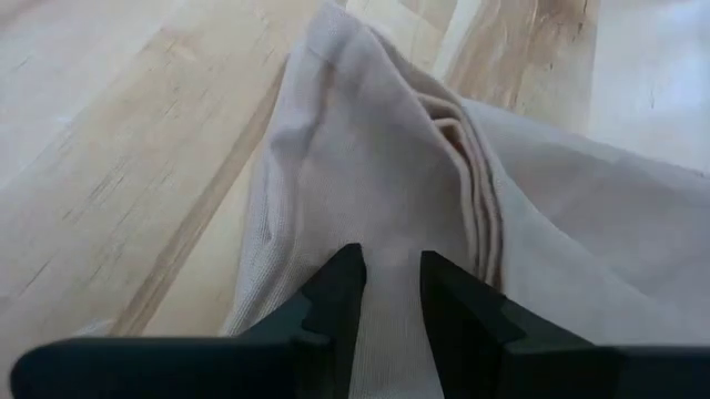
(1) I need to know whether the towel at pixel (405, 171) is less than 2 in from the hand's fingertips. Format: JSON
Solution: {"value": true}
